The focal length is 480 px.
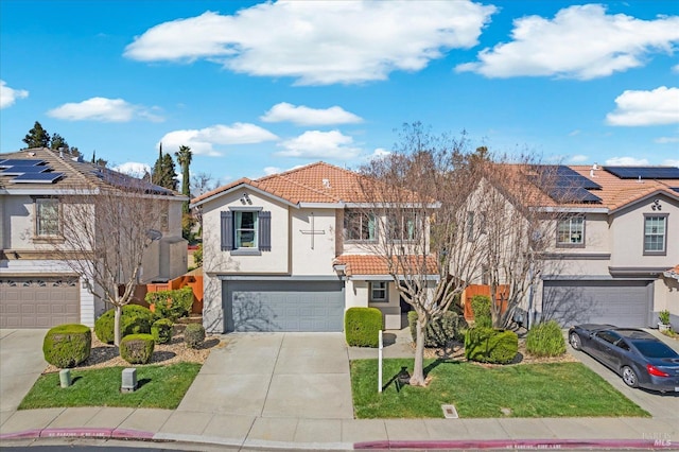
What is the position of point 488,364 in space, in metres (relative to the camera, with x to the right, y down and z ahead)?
(4.80, 4.46, 15.47)

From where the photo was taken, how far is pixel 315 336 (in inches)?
734

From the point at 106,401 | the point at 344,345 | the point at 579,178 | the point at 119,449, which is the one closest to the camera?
the point at 119,449

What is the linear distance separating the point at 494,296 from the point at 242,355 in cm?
934

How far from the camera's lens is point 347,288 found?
61.8 feet

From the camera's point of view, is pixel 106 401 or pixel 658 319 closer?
pixel 106 401

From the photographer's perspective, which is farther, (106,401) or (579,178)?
(579,178)

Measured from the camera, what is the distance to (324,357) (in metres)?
16.3

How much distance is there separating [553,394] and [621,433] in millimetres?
2101

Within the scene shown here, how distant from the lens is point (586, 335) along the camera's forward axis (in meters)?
16.4

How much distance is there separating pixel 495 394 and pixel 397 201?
6150 millimetres

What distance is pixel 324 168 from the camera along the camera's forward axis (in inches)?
922

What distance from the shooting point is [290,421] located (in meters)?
11.9

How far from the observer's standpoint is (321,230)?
62.7 feet

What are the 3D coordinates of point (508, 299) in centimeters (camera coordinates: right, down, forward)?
(638, 278, 1812)

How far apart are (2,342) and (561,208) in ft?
69.7

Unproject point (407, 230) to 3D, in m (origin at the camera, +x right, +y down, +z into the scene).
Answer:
(2.12, 0.15, 14.91)

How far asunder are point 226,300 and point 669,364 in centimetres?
1489

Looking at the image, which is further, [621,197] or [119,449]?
[621,197]

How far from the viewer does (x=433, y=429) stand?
1152 cm

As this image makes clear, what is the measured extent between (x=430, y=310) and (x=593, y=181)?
12.4 m

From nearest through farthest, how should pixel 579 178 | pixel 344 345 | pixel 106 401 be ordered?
pixel 106 401 → pixel 344 345 → pixel 579 178

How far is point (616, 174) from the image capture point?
22.9 metres
